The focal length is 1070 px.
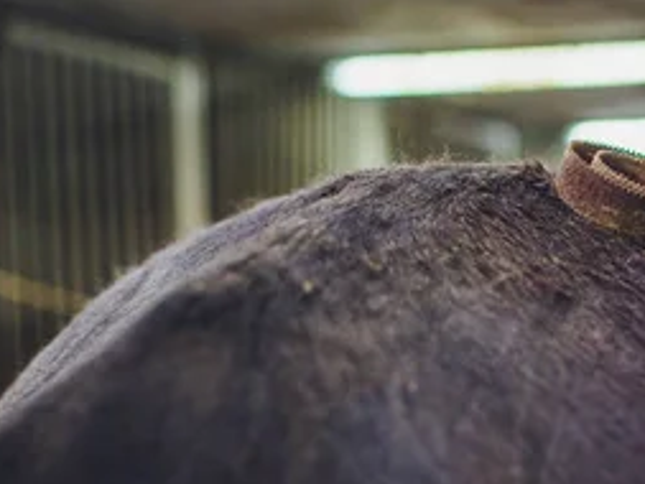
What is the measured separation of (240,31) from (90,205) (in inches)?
54.8

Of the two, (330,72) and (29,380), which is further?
(330,72)

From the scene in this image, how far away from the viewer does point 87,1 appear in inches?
236

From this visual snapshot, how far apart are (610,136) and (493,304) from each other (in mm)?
10655

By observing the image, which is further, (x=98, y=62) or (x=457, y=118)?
(x=457, y=118)

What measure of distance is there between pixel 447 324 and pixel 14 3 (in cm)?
536

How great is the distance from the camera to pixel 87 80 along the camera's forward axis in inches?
254

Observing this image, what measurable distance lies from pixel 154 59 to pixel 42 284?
1646 millimetres

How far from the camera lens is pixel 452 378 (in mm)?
795

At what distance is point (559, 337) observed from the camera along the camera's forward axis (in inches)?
33.1

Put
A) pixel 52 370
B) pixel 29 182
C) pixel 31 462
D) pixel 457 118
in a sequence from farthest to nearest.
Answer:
pixel 457 118 → pixel 29 182 → pixel 52 370 → pixel 31 462

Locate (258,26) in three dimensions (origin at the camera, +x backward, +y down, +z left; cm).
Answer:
(-663, -127, 36)

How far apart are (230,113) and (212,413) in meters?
6.82

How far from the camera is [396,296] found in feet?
2.78

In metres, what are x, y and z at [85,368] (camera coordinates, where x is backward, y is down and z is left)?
(-0.82, 0.09, 0.17)

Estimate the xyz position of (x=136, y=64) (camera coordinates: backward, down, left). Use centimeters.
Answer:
(-678, -105, 109)

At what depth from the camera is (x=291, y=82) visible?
7.80 metres

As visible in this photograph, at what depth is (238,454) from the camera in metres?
0.75

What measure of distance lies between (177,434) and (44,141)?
558 cm

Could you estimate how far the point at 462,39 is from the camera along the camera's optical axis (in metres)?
6.63

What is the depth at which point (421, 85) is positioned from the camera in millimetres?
7979

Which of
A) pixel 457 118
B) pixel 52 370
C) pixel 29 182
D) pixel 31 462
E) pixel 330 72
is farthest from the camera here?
pixel 457 118

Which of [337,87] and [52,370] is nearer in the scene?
[52,370]
